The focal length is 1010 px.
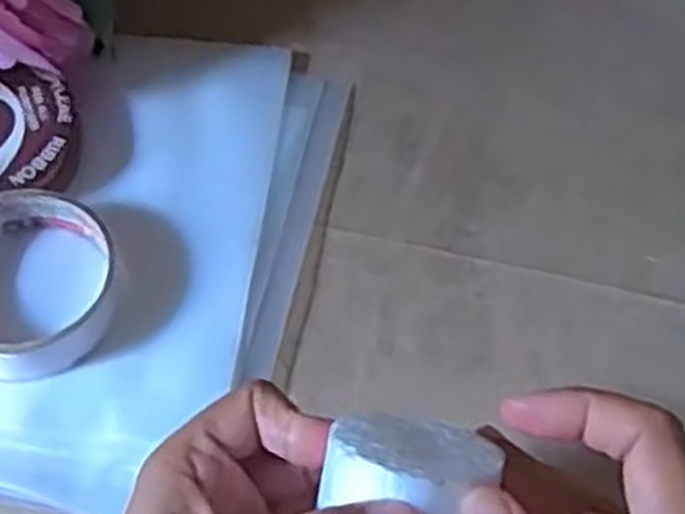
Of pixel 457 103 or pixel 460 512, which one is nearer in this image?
pixel 460 512

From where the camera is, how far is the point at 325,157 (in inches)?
19.78

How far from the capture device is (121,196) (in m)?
0.480

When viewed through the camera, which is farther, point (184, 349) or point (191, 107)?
point (191, 107)

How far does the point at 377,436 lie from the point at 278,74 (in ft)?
0.927

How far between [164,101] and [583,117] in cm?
21.7

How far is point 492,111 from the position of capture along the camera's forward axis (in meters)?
0.530

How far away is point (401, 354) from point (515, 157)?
0.130m

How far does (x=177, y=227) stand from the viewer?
475 mm

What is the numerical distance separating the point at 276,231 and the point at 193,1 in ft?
0.522

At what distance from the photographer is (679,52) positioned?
561mm

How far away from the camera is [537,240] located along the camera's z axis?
48.5cm

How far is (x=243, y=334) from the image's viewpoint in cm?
44.0

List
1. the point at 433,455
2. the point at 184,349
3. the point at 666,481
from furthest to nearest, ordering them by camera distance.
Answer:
the point at 184,349 > the point at 433,455 > the point at 666,481

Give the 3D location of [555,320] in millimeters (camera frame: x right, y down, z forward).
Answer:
(96, 28, 461)

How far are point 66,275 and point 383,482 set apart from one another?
239 millimetres

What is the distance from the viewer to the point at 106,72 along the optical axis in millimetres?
518

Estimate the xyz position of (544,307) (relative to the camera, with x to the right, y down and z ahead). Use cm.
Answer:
(9.2, 2.3, 46.5)

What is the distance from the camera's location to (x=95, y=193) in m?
0.479

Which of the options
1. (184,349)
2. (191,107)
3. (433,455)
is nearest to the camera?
(433,455)

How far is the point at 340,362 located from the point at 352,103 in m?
0.150

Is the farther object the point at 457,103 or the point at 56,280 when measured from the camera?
the point at 457,103

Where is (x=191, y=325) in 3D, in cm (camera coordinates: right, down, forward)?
(-6.7, 3.0, 44.6)
